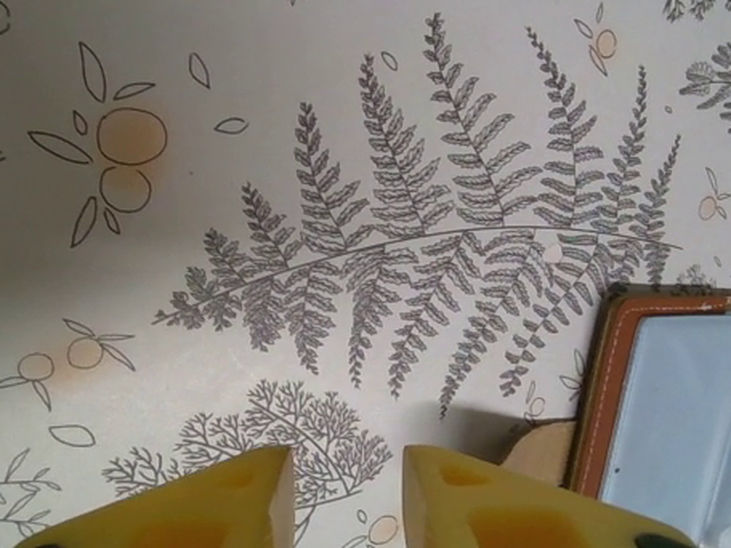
Pixel (398, 24) vs pixel (504, 479), which is nearer the lens?

Pixel (504, 479)

Pixel (712, 361) vs pixel (351, 204), which is nearer the lens?

Pixel (351, 204)

I want to know how far pixel (36, 455) is from the camera. Roughly is fine.

12 cm

Pixel (398, 24) is how far from pixel (36, 455)? Roughly is fine.

12 cm

